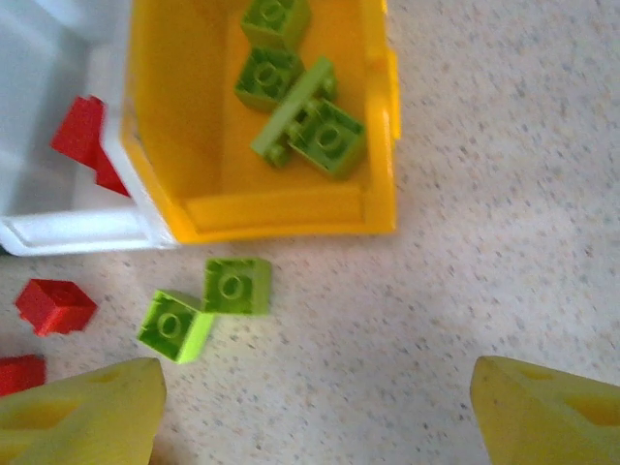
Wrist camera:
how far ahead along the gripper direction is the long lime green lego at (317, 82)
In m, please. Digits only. 0.150
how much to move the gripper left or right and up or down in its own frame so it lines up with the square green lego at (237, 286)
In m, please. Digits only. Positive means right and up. (-0.043, -0.046)
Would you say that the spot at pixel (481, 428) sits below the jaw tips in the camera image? Yes
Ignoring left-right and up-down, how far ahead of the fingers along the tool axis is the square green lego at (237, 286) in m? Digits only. 0.109
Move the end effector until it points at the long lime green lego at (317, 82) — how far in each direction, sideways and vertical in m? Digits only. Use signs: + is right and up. (0.001, 0.056)
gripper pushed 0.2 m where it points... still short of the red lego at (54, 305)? No
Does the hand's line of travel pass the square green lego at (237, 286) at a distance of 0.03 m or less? No
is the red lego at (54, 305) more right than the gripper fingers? No
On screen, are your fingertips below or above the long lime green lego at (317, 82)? Below
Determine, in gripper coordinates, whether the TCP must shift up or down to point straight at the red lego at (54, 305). down
